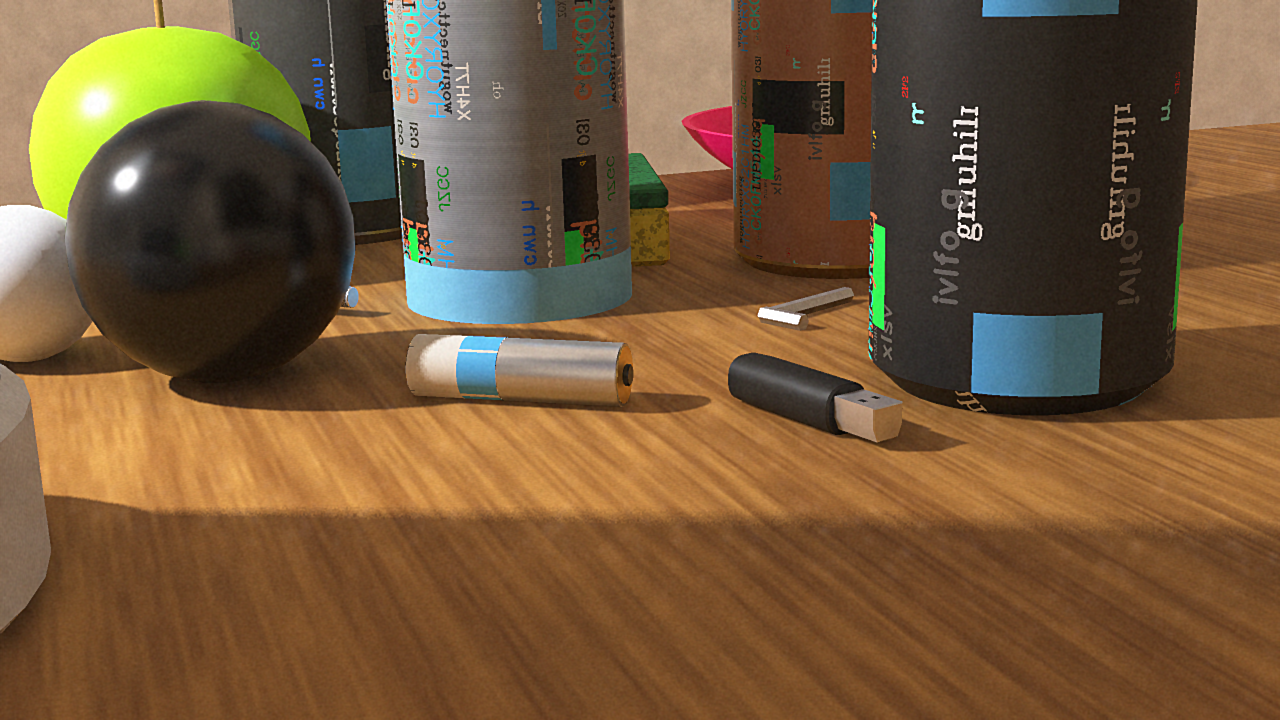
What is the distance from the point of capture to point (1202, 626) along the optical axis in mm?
234

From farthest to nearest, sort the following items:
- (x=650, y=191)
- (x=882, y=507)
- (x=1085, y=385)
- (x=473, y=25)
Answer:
(x=650, y=191)
(x=473, y=25)
(x=1085, y=385)
(x=882, y=507)

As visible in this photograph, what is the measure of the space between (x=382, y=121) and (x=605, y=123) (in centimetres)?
13.4

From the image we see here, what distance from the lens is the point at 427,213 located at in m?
0.43

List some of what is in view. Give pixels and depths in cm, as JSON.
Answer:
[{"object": "ball", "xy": [210, 241], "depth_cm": 34.2}, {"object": "plug", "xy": [813, 397], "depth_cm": 32.6}]

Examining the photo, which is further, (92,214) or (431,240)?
(431,240)

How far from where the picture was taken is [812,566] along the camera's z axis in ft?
0.85

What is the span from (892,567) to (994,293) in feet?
0.29

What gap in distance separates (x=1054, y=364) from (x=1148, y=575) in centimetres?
8.1

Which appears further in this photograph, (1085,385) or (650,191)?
(650,191)

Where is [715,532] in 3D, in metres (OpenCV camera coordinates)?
(0.013, 0.030, 0.276)

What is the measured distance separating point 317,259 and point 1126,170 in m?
0.18

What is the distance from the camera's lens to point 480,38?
408 millimetres

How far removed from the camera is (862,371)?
1.224ft

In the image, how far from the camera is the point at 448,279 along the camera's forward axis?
429 mm

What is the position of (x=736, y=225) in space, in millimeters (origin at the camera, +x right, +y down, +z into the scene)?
(30, -42, 490)

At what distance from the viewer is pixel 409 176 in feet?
1.42

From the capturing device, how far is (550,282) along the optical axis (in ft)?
1.40
